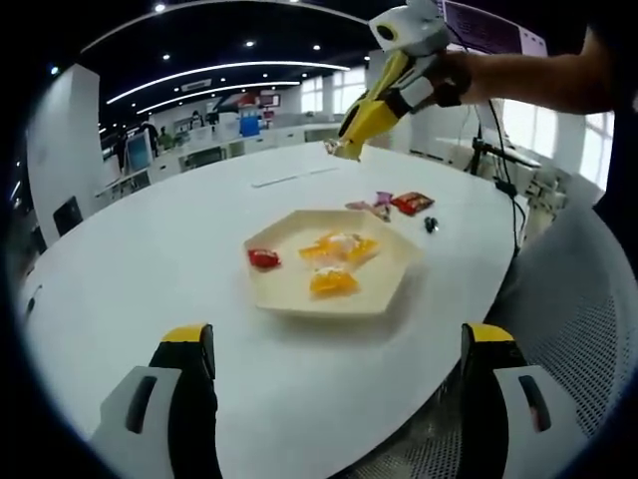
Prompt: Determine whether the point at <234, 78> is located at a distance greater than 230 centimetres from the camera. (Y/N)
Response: Y

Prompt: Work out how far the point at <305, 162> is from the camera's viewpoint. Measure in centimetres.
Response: roughly 77.5 centimetres

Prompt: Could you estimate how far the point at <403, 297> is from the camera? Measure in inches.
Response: roughly 9.0 inches

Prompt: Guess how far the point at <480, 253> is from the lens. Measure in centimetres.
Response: roughly 29.1 centimetres

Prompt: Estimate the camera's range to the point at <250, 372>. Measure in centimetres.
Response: roughly 15.4 centimetres

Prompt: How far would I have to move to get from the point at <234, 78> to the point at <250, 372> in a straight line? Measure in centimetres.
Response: roughly 686.1 centimetres

